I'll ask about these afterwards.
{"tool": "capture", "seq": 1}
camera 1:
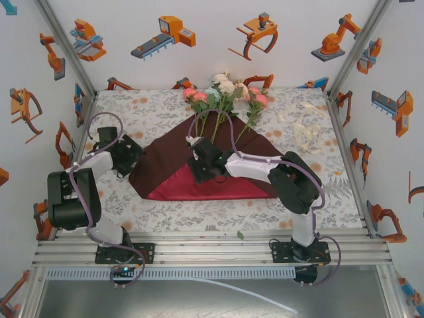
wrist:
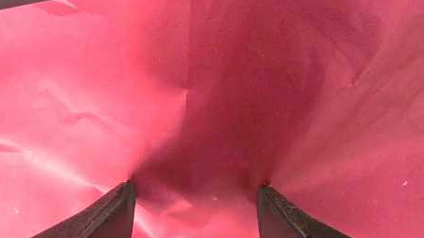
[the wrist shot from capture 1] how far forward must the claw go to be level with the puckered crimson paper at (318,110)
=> 14 millimeters.
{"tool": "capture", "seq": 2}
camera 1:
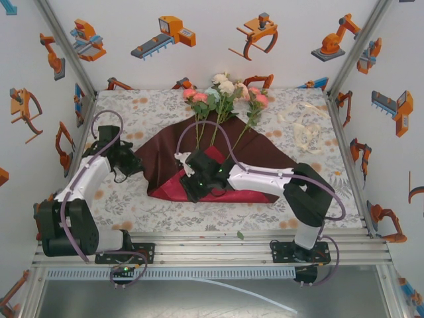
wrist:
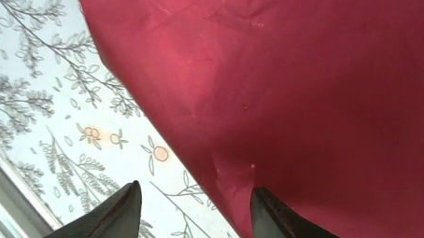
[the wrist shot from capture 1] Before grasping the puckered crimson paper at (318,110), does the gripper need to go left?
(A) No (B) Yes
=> A
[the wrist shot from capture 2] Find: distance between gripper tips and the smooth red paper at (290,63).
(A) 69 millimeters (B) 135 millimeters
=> A
